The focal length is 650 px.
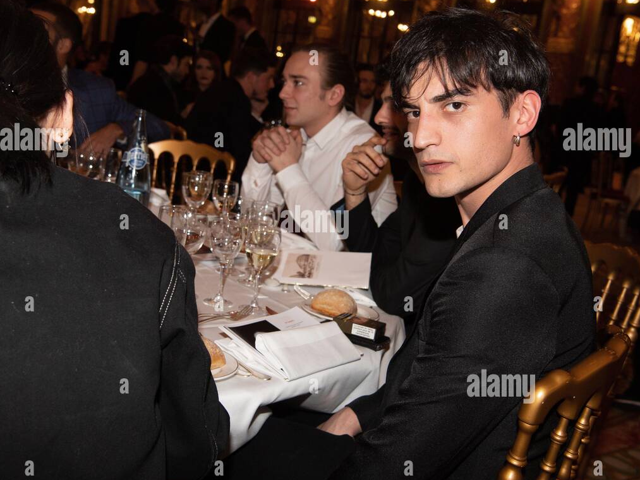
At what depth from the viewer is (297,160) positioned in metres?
2.75

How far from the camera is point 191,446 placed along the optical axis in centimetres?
114

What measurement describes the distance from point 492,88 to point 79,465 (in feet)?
3.38

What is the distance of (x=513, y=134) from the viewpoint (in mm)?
1376

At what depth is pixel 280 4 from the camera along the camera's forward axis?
1532cm

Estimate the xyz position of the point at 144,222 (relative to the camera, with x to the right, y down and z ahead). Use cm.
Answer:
(-26, -3, 96)

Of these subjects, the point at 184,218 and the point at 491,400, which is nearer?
the point at 491,400

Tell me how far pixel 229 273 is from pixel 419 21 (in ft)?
2.78

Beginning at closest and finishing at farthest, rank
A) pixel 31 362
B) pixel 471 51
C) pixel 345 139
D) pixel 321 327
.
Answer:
1. pixel 31 362
2. pixel 471 51
3. pixel 321 327
4. pixel 345 139

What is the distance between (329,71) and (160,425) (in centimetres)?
248

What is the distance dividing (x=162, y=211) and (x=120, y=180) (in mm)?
424

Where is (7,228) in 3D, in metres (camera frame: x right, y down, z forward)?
(-0.42, -0.02, 0.86)

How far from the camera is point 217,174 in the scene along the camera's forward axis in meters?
4.07

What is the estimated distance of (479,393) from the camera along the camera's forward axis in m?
1.10

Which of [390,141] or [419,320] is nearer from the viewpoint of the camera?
[419,320]

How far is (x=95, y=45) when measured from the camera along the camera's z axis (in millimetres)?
13814

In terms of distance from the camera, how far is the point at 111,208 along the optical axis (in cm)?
94

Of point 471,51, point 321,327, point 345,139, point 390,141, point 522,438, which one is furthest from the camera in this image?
point 345,139

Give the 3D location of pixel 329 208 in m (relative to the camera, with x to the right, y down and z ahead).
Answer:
(0.05, -0.15, 3.08)

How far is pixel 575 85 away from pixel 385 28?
15.2ft

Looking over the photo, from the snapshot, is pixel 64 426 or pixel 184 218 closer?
pixel 64 426

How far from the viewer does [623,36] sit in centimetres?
1113

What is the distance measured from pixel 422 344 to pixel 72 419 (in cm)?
65
